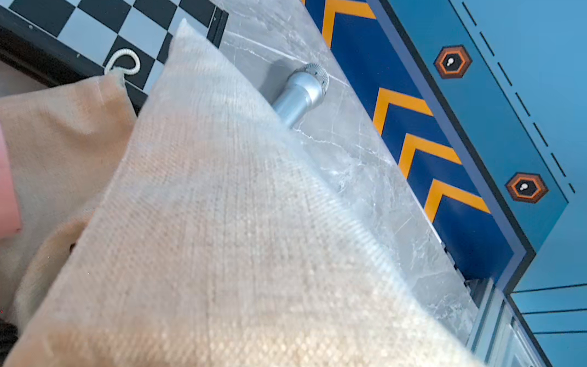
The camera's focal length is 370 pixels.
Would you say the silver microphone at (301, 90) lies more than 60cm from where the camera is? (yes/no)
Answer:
No.
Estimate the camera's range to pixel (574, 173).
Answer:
55.7cm.
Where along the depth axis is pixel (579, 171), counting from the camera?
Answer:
55.3cm.
